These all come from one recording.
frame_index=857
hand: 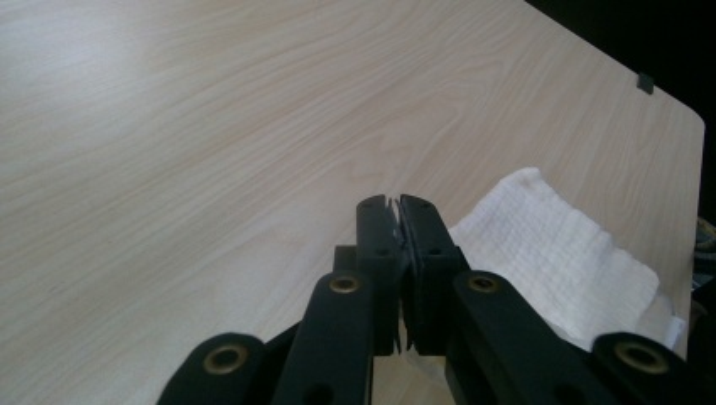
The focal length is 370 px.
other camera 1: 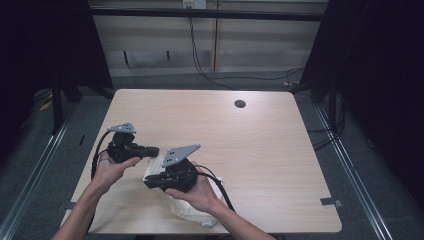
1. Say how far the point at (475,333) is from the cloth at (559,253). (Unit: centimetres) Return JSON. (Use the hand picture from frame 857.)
{"value_cm": 23.2}
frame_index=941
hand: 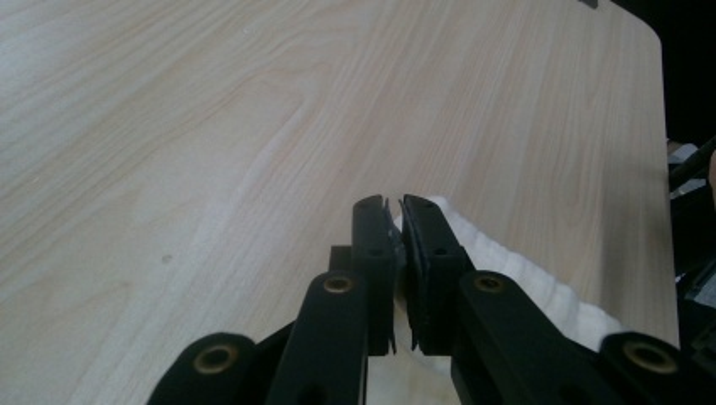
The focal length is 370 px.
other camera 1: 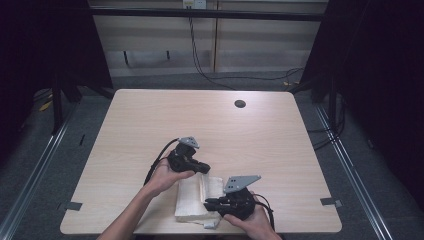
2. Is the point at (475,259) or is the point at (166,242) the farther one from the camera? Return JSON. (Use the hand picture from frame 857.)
{"value": "point at (475,259)"}
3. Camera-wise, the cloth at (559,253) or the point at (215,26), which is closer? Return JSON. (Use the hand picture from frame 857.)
{"value": "cloth at (559,253)"}
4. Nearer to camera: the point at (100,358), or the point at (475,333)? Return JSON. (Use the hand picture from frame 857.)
{"value": "point at (475,333)"}
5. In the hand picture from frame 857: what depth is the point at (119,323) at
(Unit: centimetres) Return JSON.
{"value_cm": 16.7}
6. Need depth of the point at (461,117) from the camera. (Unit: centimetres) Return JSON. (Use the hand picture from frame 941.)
{"value_cm": 21.7}
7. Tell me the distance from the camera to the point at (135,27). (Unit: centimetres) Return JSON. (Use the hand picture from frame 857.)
{"value_cm": 27.2}
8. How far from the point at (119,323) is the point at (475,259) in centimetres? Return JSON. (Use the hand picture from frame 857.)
{"value_cm": 20.0}
